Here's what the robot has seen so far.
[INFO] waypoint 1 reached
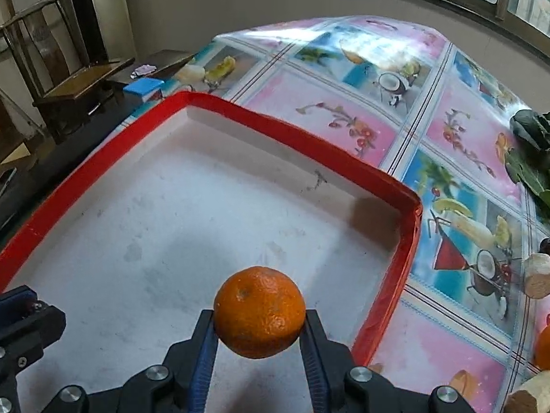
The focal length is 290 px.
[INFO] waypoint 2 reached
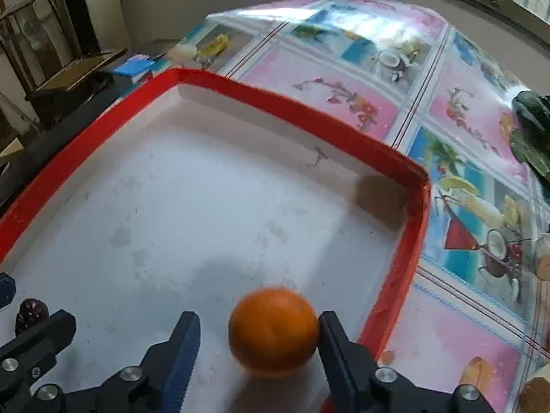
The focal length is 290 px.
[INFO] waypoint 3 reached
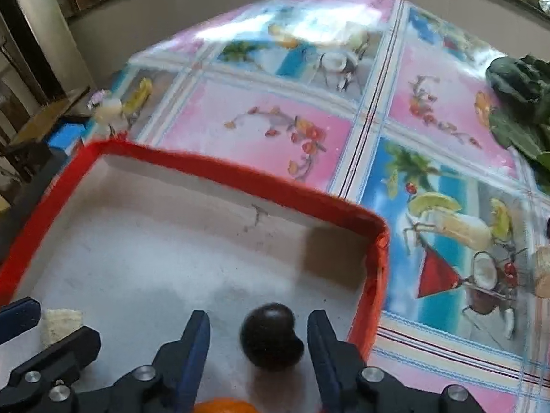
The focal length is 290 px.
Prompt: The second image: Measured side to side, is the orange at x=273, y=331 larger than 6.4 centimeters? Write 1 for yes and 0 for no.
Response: 0

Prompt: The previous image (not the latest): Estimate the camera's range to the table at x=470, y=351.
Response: It's 11.6 centimeters away.

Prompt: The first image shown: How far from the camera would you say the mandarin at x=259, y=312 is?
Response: 10.3 centimeters from the camera.

